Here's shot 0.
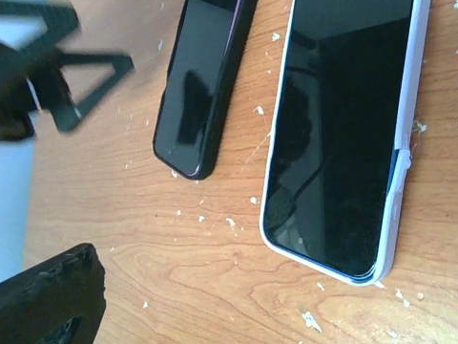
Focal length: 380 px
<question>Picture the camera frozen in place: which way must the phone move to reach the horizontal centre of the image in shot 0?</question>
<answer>Left.</answer>
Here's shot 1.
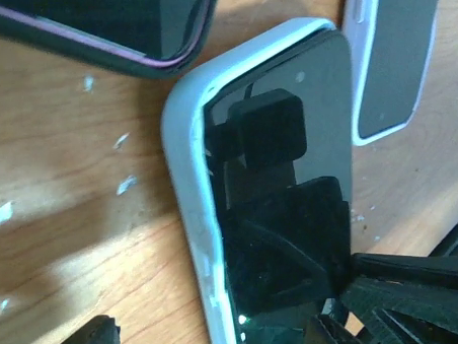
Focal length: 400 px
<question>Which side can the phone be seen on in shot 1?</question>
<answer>Left.</answer>
